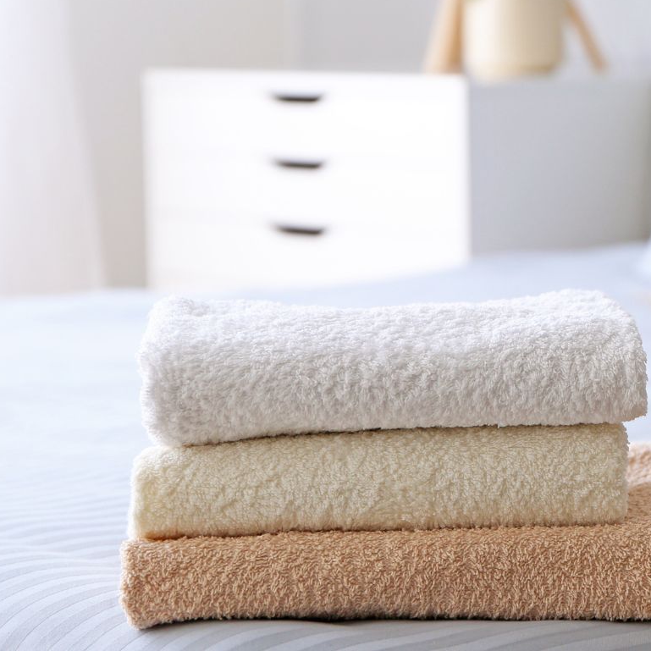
Comparing pixel (315, 192) with the white towel @ (387, 368), the nearer to the camera is the white towel @ (387, 368).
In camera coordinates, the white ceramic vase @ (515, 27) has a depth of 3.1 m.
Relative to the camera, pixel (609, 501) sits at a depth of 1.5 m.
Pixel (340, 355) sits 1.4 m from the camera.
Measured in 3D, the distance from the white ceramic vase @ (515, 27) to pixel (340, 355) is 1.7 m.
Seen from the camera, pixel (165, 40) lies at a depth of 3.6 m.
